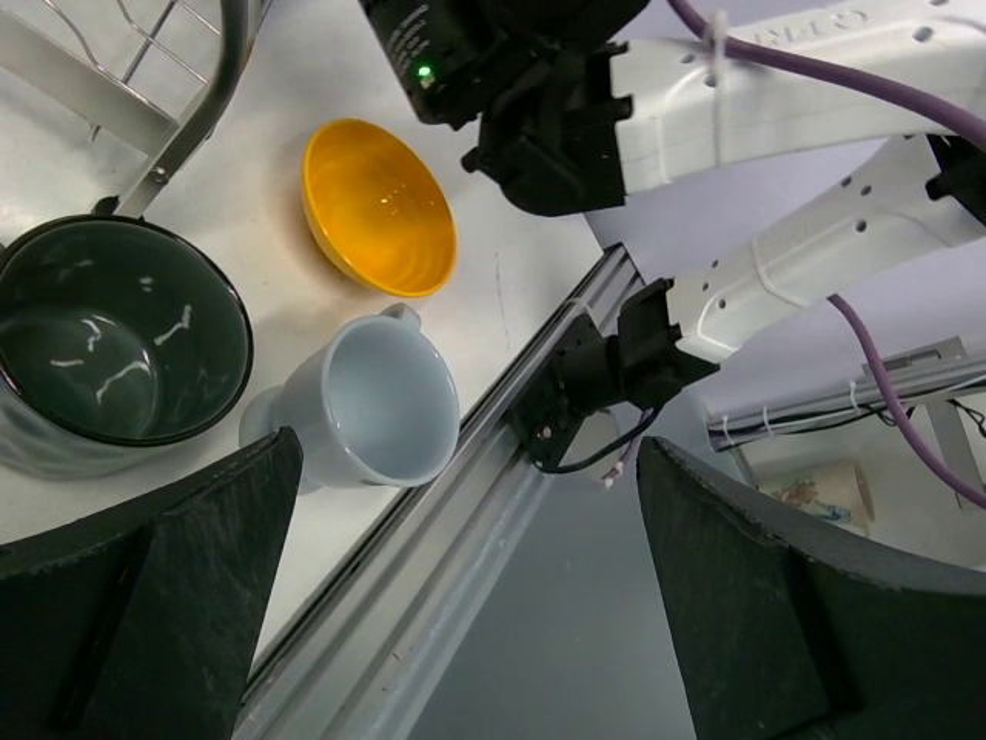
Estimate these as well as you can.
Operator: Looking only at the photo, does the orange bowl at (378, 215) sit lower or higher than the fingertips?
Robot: In the photo, the orange bowl at (378, 215) appears higher than the fingertips.
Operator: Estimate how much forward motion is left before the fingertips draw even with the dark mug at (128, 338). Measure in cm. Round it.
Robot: Approximately 11 centimeters.
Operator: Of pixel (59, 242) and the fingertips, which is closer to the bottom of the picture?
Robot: The fingertips are nearer the bottom of the picture than pixel (59, 242).
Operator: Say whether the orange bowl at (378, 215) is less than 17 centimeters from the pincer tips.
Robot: nope
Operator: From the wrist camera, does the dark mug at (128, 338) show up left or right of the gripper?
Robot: Left, I think.
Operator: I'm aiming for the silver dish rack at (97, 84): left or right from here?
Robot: Left, judging by the image.
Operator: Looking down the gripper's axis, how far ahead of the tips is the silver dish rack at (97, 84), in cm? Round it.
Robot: 18 centimeters along the approach axis.
